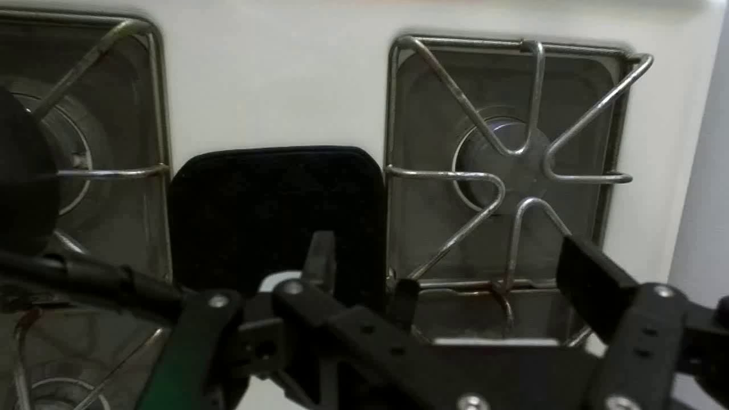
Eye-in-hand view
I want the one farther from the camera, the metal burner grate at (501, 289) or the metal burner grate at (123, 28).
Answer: The metal burner grate at (501, 289)
